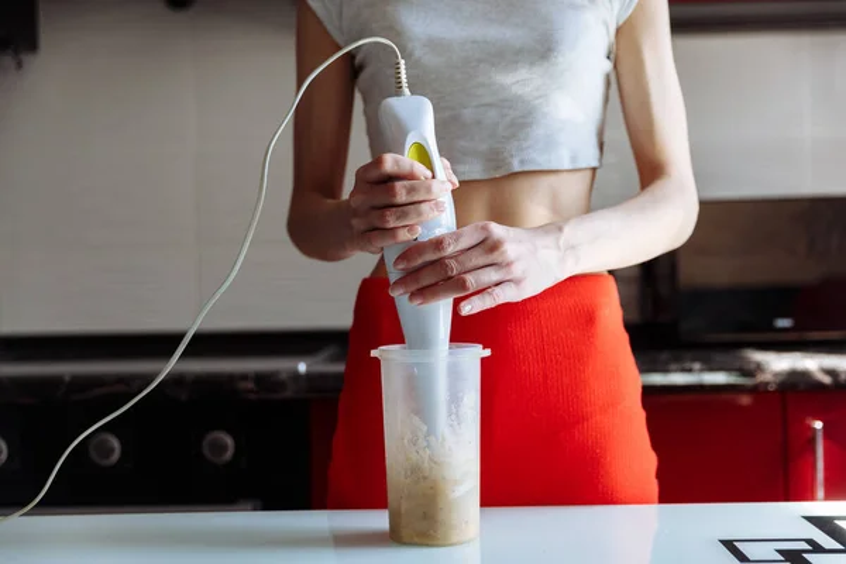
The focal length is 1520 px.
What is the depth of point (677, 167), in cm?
179.8
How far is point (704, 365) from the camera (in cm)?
241.3
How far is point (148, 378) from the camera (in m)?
2.408
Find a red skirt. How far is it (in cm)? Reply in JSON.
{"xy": [522, 402], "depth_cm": 168.5}
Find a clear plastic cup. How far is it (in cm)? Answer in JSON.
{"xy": [432, 442], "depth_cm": 134.5}
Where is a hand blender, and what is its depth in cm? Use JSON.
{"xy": [439, 315], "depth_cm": 139.9}
